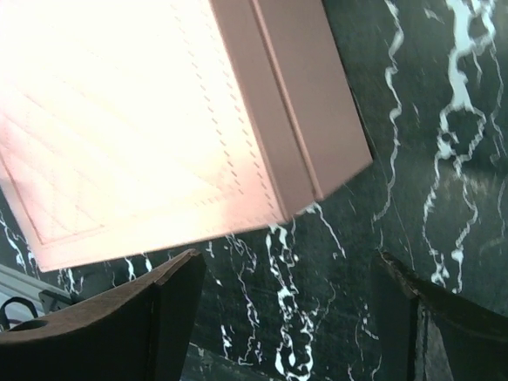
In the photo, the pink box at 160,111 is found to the left of the gripper.
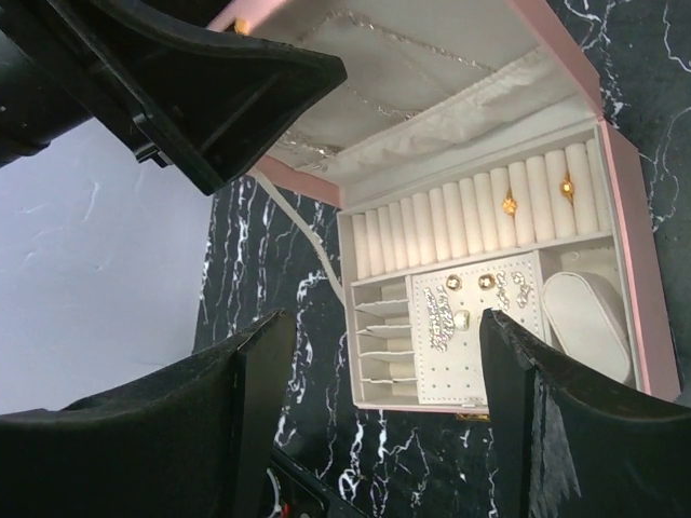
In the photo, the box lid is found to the right of the gripper.
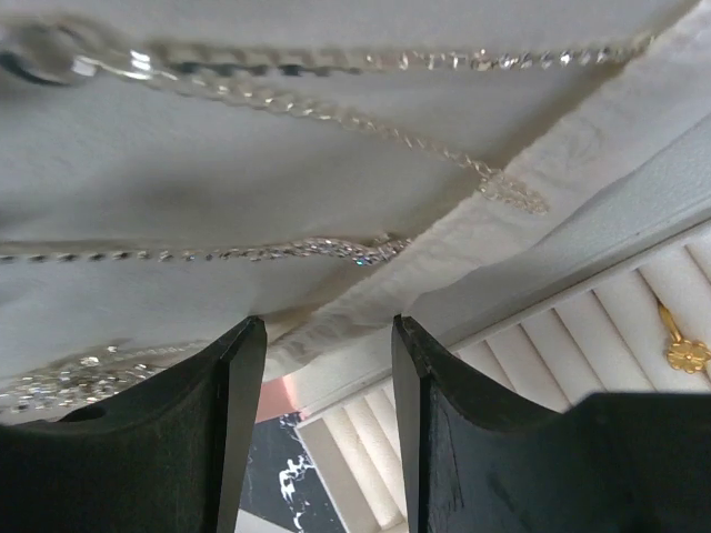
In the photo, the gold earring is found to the right of the gripper.
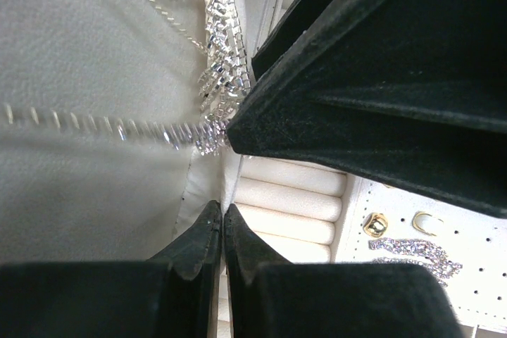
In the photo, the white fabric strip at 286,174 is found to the right of the gripper.
